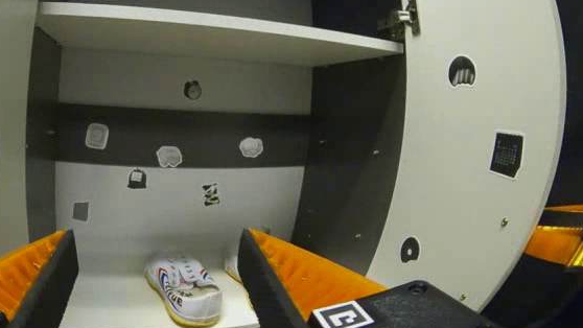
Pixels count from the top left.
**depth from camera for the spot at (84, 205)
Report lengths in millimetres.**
526 millimetres.

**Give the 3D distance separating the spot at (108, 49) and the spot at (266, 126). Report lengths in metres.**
0.342 metres.

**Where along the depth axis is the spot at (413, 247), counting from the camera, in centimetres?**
45.8 centimetres.

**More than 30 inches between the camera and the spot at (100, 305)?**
No.

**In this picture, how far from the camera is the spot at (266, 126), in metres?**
0.651 metres.

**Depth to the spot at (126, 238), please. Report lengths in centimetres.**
58.4 centimetres.

